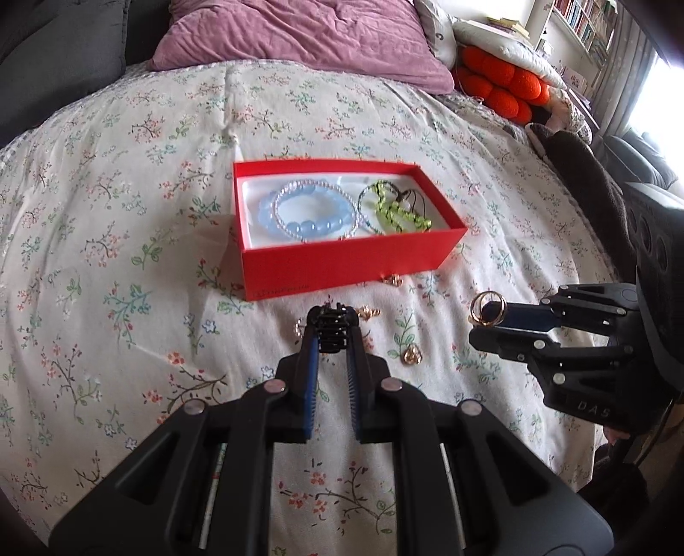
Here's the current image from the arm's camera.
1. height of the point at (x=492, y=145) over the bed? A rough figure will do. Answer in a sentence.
It's 1 inch up.
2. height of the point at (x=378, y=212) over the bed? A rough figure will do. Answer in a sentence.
It's 1 inch up.
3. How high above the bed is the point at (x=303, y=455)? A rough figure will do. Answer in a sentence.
Its height is 0 inches.
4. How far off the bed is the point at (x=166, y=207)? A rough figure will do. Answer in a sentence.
It's 0 inches up.
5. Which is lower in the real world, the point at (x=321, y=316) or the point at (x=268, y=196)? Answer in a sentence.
The point at (x=268, y=196) is lower.
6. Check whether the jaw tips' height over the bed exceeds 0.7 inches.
yep
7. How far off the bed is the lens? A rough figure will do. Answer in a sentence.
The camera is at 7 inches.
